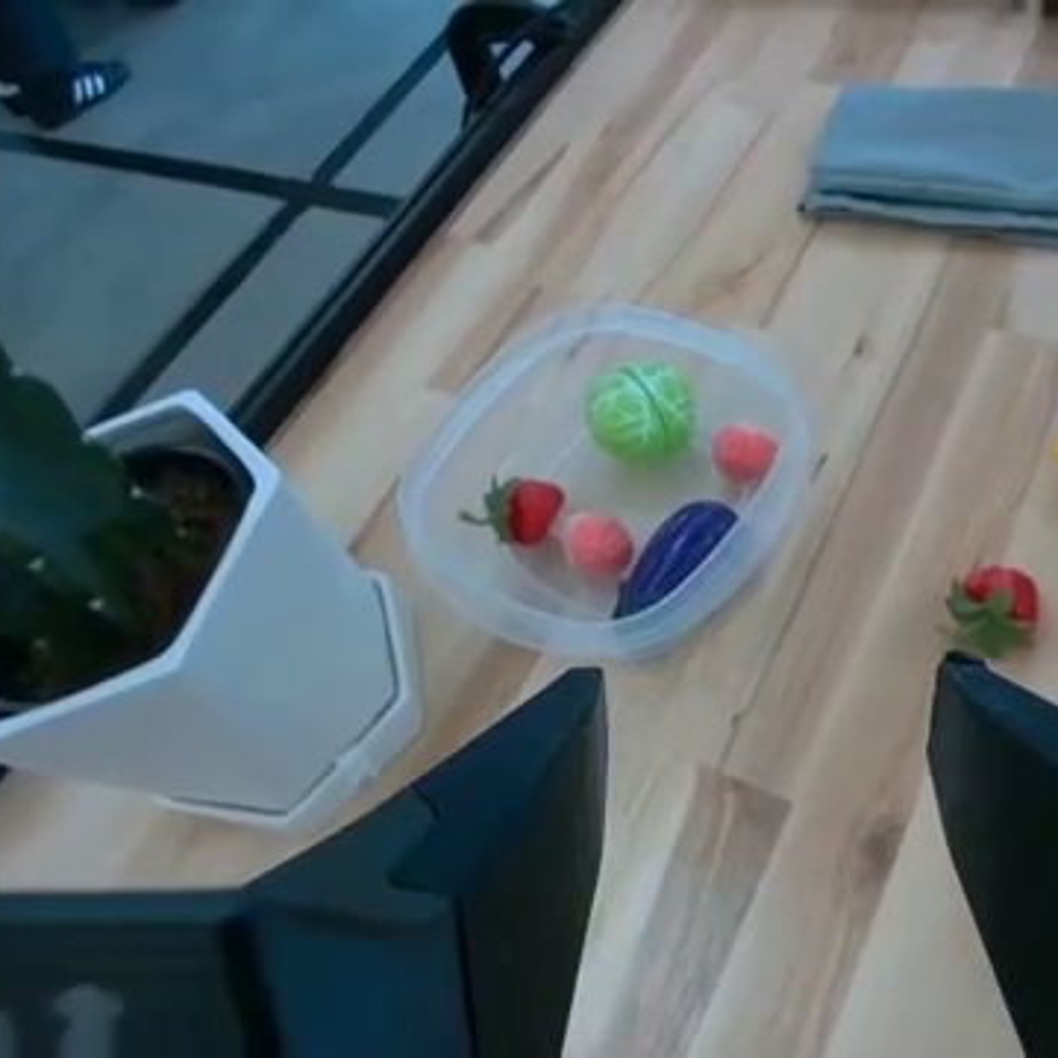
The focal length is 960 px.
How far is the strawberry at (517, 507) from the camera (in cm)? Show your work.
Real size ≈ 3.3 cm
Endpoints: (488, 493), (552, 525)
Size in pixels = sqrt((552 - 488)^2 + (525 - 493)^2) = 72 px
Depth = focal length * real size / size in pixels = 960 * 3.3 / 72 = 44.0 cm
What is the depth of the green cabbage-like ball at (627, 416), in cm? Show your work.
Real size ≈ 4.9 cm
Endpoints: (588, 424), (692, 403)
Size in pixels = sqrt((692 - 588)^2 + (424 - 403)^2) = 106 px
Depth = focal length * real size / size in pixels = 960 * 4.9 / 106 = 44.4 cm
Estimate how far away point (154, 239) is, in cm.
231.7
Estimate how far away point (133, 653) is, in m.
0.33
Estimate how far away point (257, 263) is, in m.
2.17
